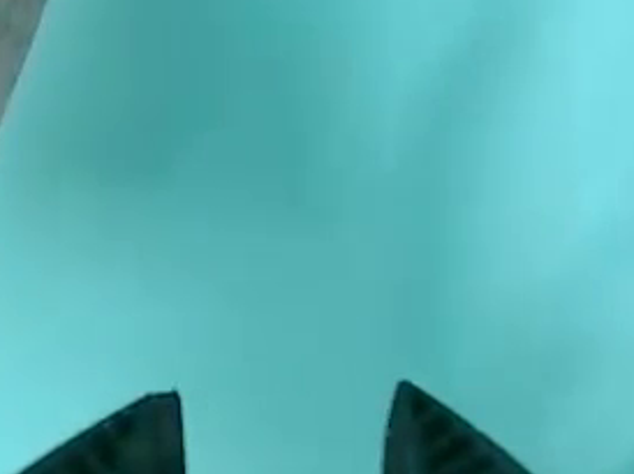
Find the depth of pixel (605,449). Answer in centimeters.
17.5
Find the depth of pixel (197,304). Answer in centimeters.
17.7
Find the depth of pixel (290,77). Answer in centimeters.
16.9
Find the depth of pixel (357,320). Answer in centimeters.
17.5
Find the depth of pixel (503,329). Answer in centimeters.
17.3
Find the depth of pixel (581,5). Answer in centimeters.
16.3
